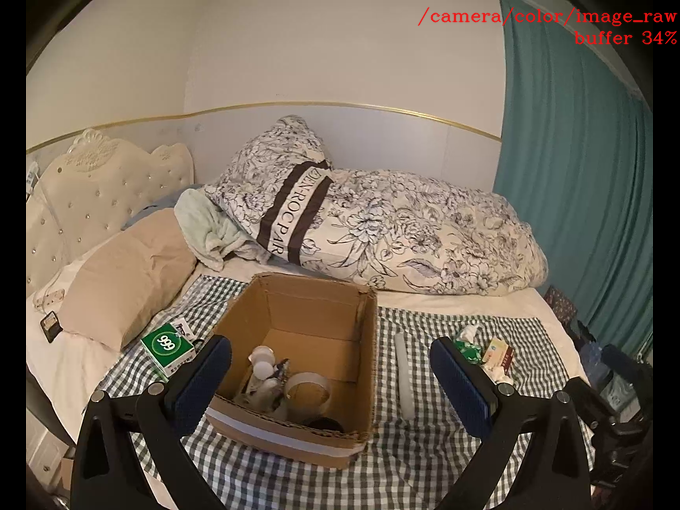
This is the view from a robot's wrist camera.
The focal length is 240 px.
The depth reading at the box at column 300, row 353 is 46.8cm.
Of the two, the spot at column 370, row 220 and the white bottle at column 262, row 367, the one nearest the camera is the white bottle at column 262, row 367.
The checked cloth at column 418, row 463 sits 27.1cm from the camera.
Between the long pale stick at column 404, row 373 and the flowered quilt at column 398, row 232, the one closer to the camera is the long pale stick.
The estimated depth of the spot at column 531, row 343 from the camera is 47.0cm.
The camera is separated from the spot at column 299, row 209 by 63.4cm.
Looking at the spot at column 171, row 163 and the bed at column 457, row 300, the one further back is the spot at column 171, row 163.
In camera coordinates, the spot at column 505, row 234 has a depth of 70.1cm.
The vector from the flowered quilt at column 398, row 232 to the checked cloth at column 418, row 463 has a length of 56.7cm.
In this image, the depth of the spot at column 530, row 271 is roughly 65.7cm.
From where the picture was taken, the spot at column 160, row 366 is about 31.1cm away.
